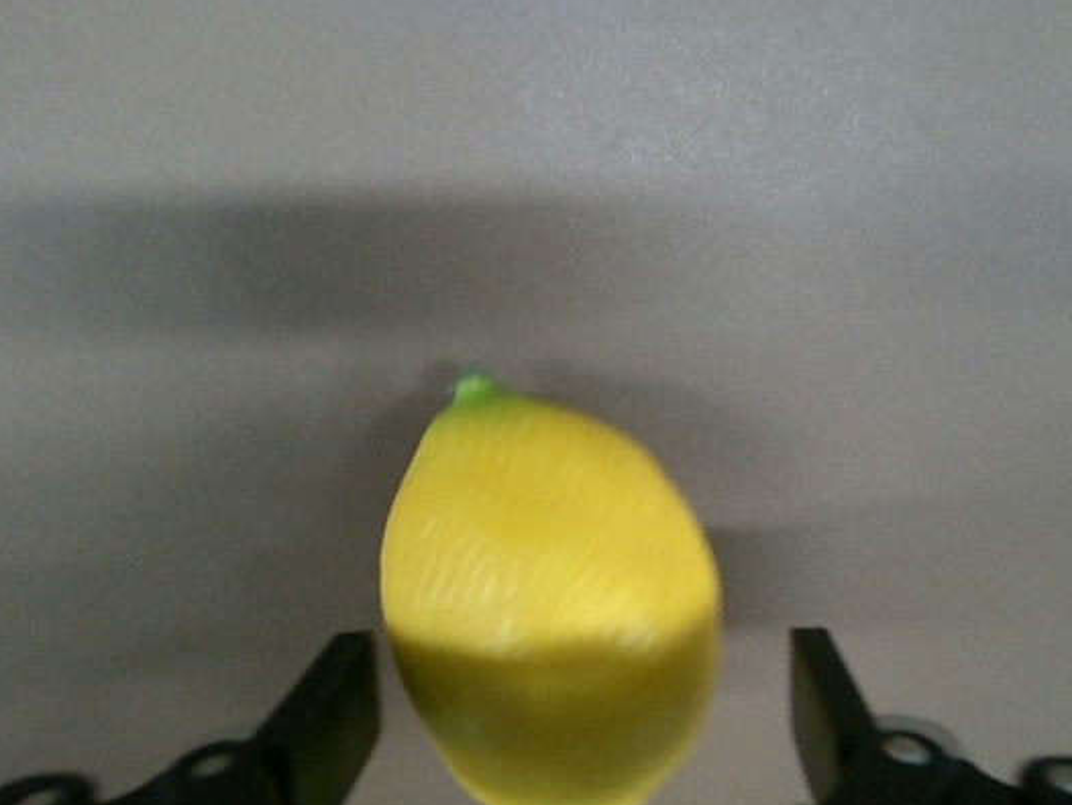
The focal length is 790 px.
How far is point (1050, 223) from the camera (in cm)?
18.1
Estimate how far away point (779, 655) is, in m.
0.198
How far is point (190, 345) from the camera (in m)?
0.168
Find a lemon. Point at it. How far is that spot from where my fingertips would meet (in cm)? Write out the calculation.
Where the fingertips would meet: at (584, 649), depth ≈ 16.4 cm
Lemon: at (553, 602), depth ≈ 12.7 cm
Ahead = object depth − fingertip depth = 12.7 − 16.4 = -3.7 cm
Right of the fingertips ≈ -0.3 cm
Down from the fingertips ≈ -2.1 cm
Distance = √(ahead² + right² + down²) = √((-3.7)² + (-0.3)² + (-2.1)²) = 4.3 cm
